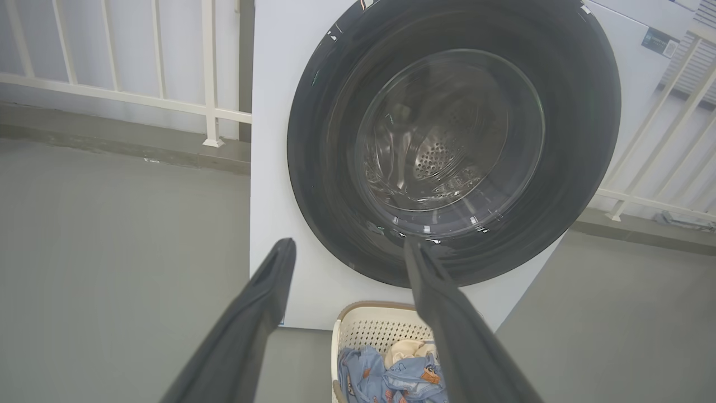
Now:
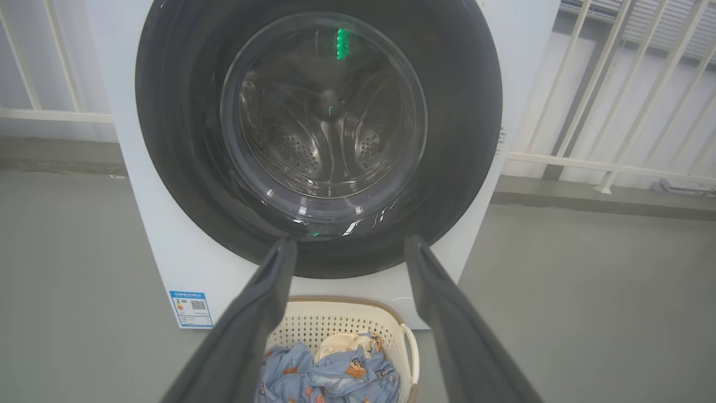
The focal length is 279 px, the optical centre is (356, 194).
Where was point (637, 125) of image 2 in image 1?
[652, 160]
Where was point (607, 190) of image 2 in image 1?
[617, 218]
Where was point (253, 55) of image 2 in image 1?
[402, 76]
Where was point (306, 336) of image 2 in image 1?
[373, 339]
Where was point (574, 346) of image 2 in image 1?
[603, 362]
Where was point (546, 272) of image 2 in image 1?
[571, 292]
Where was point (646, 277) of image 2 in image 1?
[656, 302]
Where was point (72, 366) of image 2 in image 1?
[140, 360]
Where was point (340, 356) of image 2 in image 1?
[413, 362]
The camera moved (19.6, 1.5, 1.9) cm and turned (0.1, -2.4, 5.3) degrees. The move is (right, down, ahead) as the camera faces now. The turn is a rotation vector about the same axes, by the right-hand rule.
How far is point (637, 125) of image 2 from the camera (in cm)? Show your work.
Match in image 1: (652, 160)
Lens distortion: too large to triangulate
Depth ≈ 117.8 cm
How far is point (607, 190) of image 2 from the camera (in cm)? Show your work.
Match in image 1: (617, 218)
Lens distortion: too large to triangulate
Depth ≈ 131.8 cm
